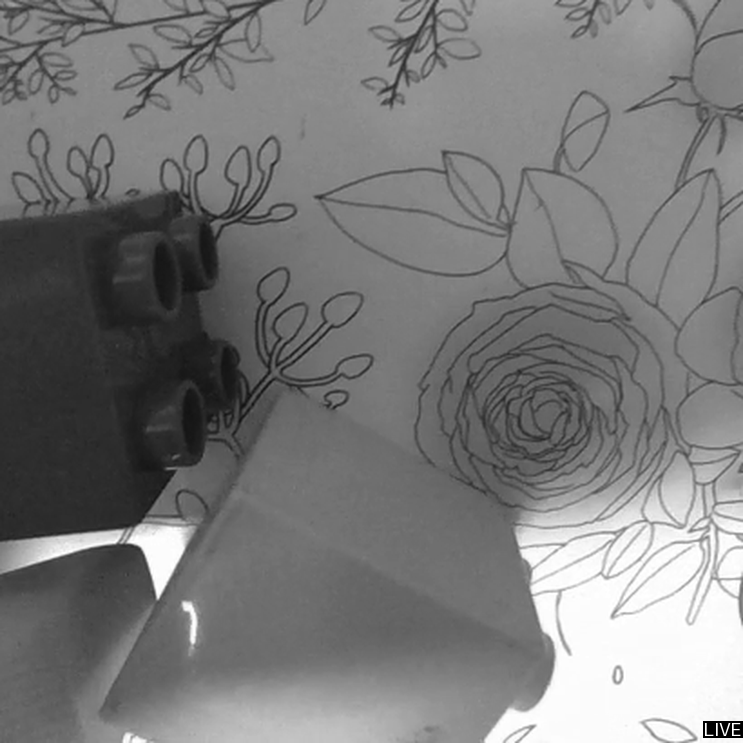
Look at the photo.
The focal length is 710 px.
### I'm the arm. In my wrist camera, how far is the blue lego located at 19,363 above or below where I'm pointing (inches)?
up: 1.6 inches

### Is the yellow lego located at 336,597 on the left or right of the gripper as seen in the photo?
left

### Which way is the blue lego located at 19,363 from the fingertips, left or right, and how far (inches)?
left: 1.6 inches

